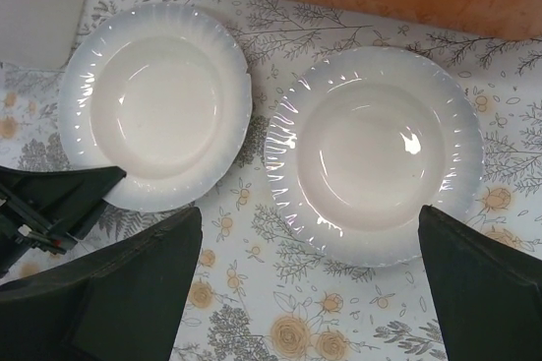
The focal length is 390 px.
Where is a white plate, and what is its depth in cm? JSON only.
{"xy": [375, 139], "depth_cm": 34.4}
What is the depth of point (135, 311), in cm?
9.4
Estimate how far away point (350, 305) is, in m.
0.35
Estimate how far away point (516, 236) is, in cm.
31.1
